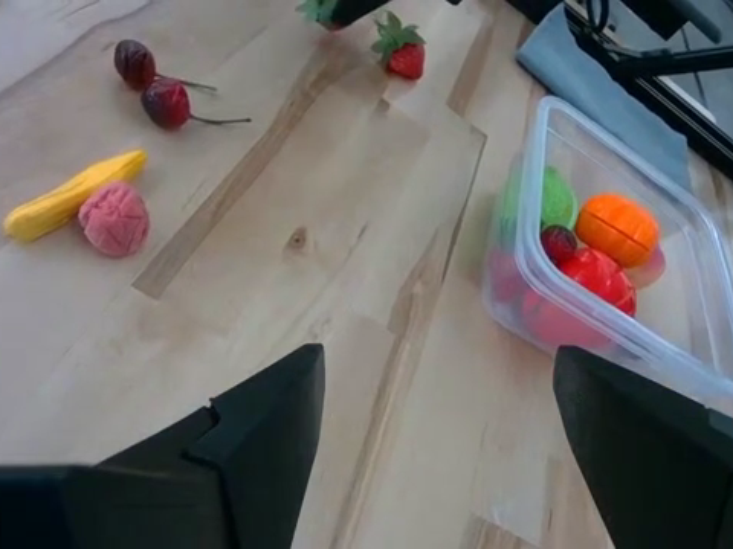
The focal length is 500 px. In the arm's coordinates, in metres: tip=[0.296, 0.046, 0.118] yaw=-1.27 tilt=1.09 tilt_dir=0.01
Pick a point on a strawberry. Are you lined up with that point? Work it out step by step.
Strawberry: at (400, 48)
Where the gripper would land if lowered straight down: (280, 495)
Error right in the picture ≈ 0.030 m
Error up in the picture ≈ 0.300 m
Picture right, in the arm's axes = (cos(yaw), sin(yaw)) = (cos(-1.27), sin(-1.27)) = (0.296, -0.955)
Picture up, in the arm's axes = (-sin(yaw), cos(yaw)) = (0.955, 0.296)
Move = error right × picture right + error up × picture up = 0.030 × (0.296, -0.955) + 0.300 × (0.955, 0.296) = (0.295, 0.060) m
Goal = tip + move = (0.296, 0.046) + (0.295, 0.060) = (0.591, 0.106) m
Distance to move = √(0.295² + 0.060²) = 0.301 m
Lined up (within 0.02 m)? 0.301 ≥ 0.02, so no
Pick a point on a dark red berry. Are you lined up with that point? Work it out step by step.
Dark red berry: at (133, 55)
Where the gripper would land if lowered straight down: (280, 495)
Error right in the picture ≈ -0.113 m
Error up in the picture ≈ 0.184 m
Picture right, in the arm's axes = (cos(yaw), sin(yaw)) = (cos(-1.27), sin(-1.27)) = (0.296, -0.955)
Picture up, in the arm's axes = (-sin(yaw), cos(yaw)) = (0.955, 0.296)
Move = error right × picture right + error up × picture up = -0.113 × (0.296, -0.955) + 0.184 × (0.955, 0.296) = (0.142, 0.162) m
Goal = tip + move = (0.296, 0.046) + (0.142, 0.162) = (0.438, 0.208) m
Distance to move = √(0.142² + 0.162²) = 0.215 m
Lined up (within 0.02 m)? 0.215 ≥ 0.02, so no
